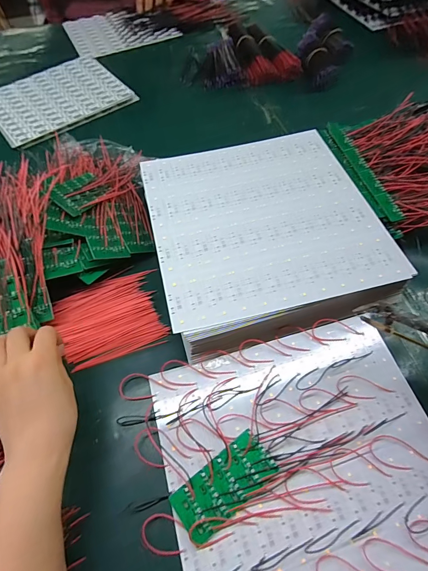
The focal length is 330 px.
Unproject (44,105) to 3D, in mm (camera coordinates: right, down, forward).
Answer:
(-326, -346, 638)

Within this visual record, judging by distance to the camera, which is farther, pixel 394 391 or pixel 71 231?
pixel 71 231

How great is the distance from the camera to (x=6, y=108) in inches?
24.85

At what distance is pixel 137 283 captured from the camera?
1.456 feet

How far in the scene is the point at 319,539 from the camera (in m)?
0.303

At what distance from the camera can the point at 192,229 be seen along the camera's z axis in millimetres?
420

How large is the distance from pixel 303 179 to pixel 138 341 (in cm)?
30.8

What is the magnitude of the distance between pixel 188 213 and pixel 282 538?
361 mm

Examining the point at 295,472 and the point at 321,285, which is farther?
the point at 321,285

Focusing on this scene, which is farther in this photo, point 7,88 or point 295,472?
point 7,88

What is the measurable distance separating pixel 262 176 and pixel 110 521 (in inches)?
17.08

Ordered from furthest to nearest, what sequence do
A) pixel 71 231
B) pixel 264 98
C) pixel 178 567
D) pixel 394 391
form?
pixel 264 98 > pixel 71 231 > pixel 394 391 > pixel 178 567

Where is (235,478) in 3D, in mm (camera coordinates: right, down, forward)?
(21, 185, 322)

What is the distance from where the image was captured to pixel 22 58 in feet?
2.464

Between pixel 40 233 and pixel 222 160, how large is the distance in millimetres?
265

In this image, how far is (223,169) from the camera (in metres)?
0.475

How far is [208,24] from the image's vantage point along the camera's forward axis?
797 mm

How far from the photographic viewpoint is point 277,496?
317 mm

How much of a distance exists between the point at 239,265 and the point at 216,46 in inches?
23.59

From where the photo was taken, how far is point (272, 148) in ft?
1.614

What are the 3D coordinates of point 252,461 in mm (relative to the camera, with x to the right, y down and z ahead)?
(38, 173, 329)

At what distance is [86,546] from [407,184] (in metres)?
0.557

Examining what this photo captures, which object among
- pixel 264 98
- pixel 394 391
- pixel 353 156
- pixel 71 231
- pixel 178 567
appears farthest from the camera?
pixel 264 98
